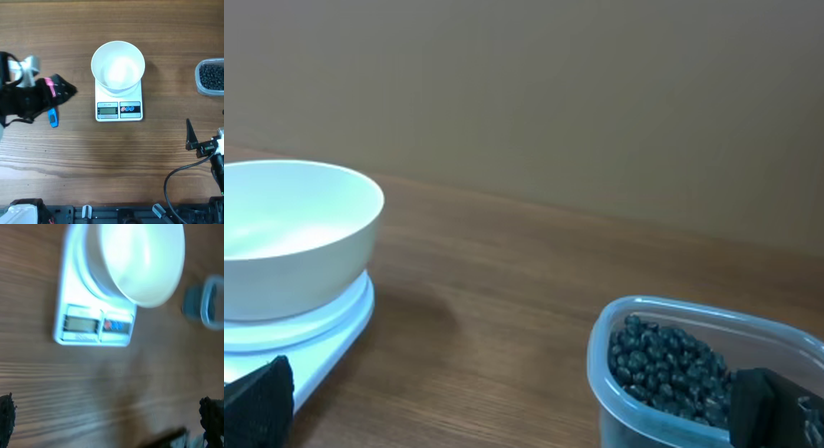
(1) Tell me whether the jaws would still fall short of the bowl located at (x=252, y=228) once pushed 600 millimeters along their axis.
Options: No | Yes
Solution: No
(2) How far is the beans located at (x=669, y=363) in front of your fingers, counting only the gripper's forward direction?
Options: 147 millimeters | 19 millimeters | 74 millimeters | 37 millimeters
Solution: 147 millimeters
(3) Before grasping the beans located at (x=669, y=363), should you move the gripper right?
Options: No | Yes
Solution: Yes
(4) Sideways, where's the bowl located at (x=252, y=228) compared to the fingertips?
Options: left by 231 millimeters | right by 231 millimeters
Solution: left by 231 millimeters
